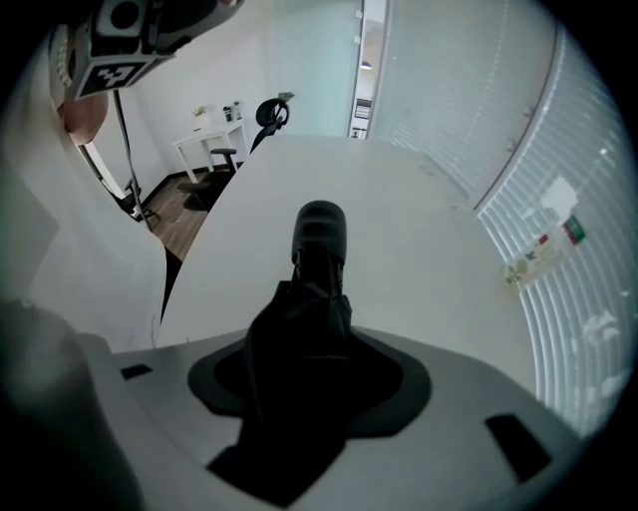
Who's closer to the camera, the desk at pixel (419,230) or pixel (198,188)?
Between the desk at pixel (419,230) and pixel (198,188), the one closer to the camera is the desk at pixel (419,230).
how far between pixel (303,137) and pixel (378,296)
Pixel (303,137) and pixel (378,296) sit about 560 millimetres from each other.
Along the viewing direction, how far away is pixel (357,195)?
Pixel (357,195) appears at a camera distance of 270 millimetres.
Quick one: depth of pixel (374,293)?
Pixel (374,293) lies at roughly 169 millimetres from the camera.
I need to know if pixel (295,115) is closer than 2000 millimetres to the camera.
yes
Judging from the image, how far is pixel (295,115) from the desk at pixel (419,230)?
As the crow flies, pixel (295,115) to the desk at pixel (419,230) is 1792 millimetres.
